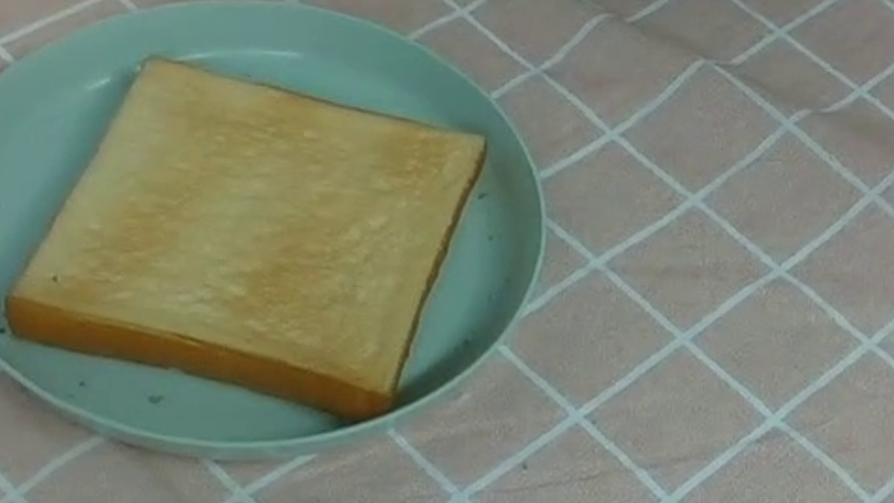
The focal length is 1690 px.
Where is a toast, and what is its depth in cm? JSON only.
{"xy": [243, 250], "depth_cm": 52.8}
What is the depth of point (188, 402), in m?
0.521
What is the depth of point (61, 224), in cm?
52.7
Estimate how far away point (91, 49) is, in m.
0.589
